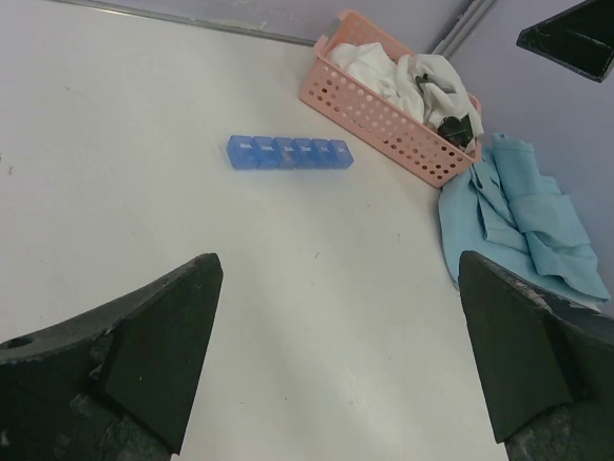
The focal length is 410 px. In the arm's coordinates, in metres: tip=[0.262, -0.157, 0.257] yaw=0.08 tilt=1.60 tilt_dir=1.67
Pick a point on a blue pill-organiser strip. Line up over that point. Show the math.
Blue pill-organiser strip: pixel (256, 152)
Where the gripper would land: (187, 423)
Gap right in the picture ≈ 0.005 m
Gap up in the picture ≈ 0.283 m
Picture right, in the arm's axes = (cos(yaw), sin(yaw)) = (cos(0.08), sin(0.08)) = (0.997, 0.080)
Picture up, in the arm's axes = (-sin(yaw), cos(yaw)) = (-0.080, 0.997)
Move = gap right × picture right + gap up × picture up = 0.005 × (0.997, 0.080) + 0.283 × (-0.080, 0.997) = (-0.018, 0.283) m
Goal = tip + move = (0.262, -0.157) + (-0.018, 0.283) = (0.244, 0.126) m
Distance to move = √((-0.018)² + 0.283²) = 0.284 m
Already lined up (within 0.02 m)? 0.284 ≥ 0.02, so no
